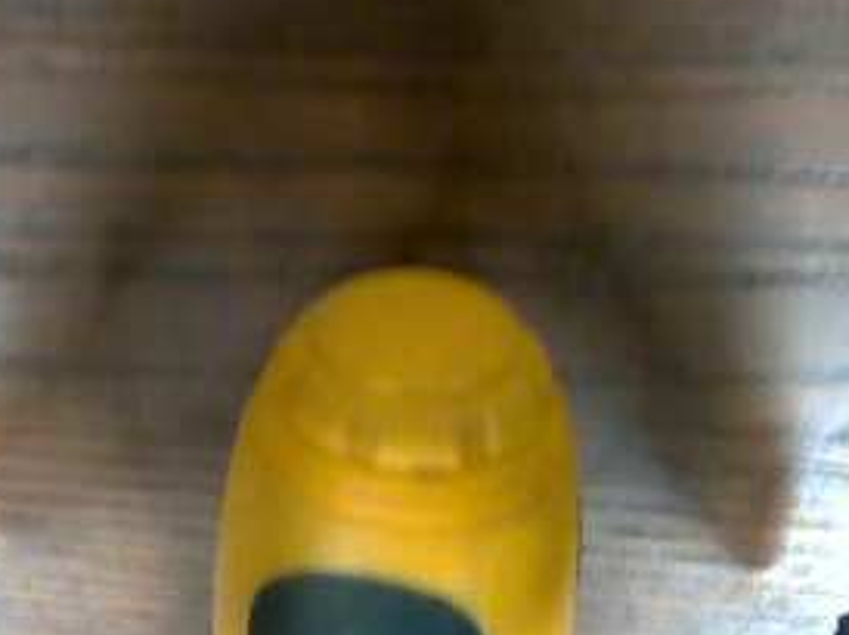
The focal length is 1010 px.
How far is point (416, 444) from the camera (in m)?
0.07
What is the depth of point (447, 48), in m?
0.08
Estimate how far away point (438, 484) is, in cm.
6.8
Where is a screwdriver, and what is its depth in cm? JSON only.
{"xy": [398, 543], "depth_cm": 6.9}
